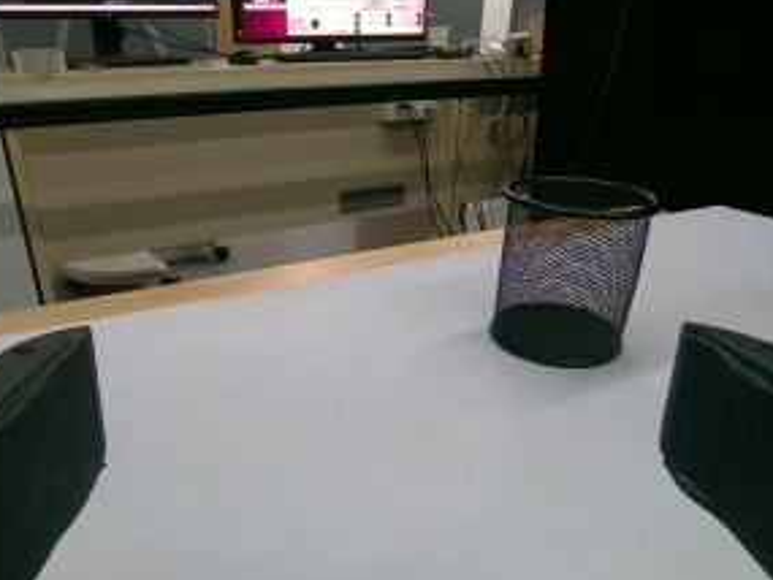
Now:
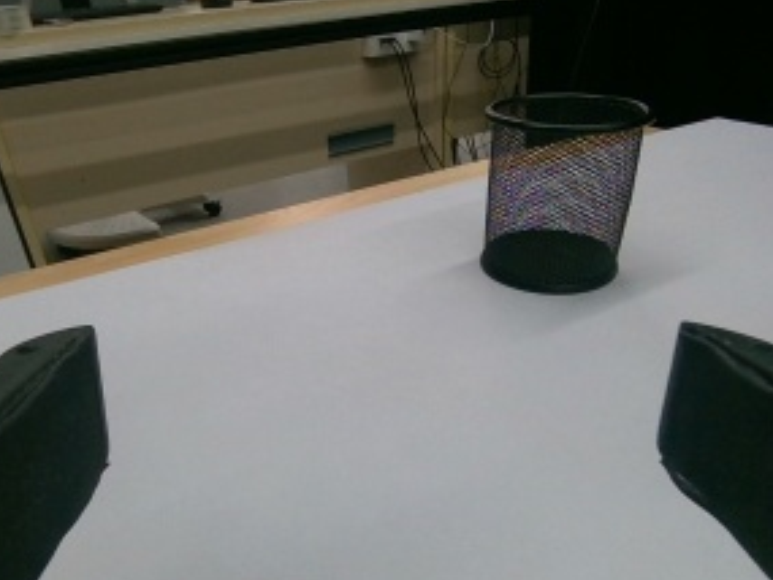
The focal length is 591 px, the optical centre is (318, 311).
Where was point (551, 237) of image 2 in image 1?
[560, 312]
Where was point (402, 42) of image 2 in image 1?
[418, 109]
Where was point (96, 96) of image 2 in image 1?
[120, 139]
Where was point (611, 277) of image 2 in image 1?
[616, 355]
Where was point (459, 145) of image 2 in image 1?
[467, 209]
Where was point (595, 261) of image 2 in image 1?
[601, 338]
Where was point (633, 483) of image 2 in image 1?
[634, 562]
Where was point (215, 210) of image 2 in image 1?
[223, 254]
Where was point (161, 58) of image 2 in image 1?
[187, 109]
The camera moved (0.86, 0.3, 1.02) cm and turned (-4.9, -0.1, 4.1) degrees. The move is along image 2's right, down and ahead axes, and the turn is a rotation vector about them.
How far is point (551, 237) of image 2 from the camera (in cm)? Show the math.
In image 1: (560, 312)
Lens distortion: small
With the camera's turn undone = (560, 312) rotated by (4.9, 0.1, -4.1) degrees = (560, 244)
Shift in x = 560 − 551 = 9 px, too small to triangulate
Estimated depth ≈ 33.1 cm
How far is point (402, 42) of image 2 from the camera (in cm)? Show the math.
In image 1: (418, 109)
Lens distortion: small
With the camera's turn undone = (418, 109) rotated by (4.9, 0.1, -4.1) degrees = (405, 44)
Shift in x = 405 − 402 = 3 px, too small to triangulate
Estimated depth ≈ 153.2 cm
